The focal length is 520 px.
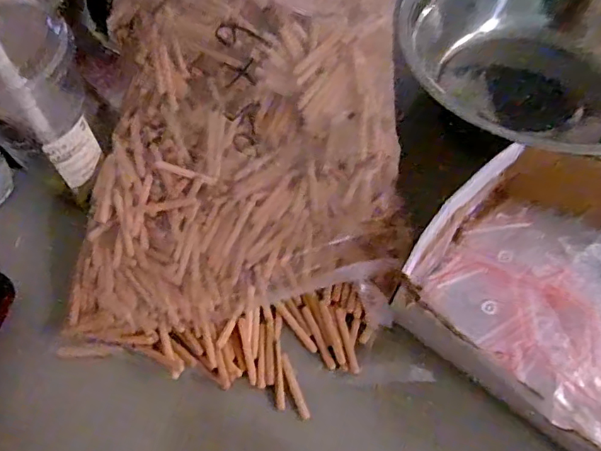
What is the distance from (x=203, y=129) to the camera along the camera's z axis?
1.318 feet

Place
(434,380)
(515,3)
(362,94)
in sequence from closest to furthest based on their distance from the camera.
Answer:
(434,380) < (362,94) < (515,3)

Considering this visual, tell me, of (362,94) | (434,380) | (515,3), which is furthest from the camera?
(515,3)

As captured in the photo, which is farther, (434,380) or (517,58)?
(517,58)

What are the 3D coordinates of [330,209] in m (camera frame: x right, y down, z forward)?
(0.022, -0.012, 0.415)

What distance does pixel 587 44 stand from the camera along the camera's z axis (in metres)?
0.500

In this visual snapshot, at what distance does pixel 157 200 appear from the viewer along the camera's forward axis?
1.290ft

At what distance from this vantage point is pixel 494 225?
0.426 m

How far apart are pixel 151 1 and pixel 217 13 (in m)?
0.058

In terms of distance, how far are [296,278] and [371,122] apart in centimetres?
13.2

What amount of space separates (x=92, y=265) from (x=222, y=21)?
203mm

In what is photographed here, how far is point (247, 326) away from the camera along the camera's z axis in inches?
15.03

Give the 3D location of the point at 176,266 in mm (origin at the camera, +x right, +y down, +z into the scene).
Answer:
(-96, 32, 390)

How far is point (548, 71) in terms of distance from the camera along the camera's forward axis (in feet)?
1.703

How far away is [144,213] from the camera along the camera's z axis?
390 millimetres

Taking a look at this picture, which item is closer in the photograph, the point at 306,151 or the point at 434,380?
the point at 434,380

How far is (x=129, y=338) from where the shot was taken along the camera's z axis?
1.203 feet

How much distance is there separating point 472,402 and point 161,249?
245mm

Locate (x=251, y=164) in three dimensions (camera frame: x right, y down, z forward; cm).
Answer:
(-4.0, -4.8, 41.3)

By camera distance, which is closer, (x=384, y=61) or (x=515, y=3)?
(x=384, y=61)

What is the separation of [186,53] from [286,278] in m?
0.185

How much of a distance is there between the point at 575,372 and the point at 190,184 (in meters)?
0.301

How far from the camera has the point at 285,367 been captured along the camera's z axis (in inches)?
14.59
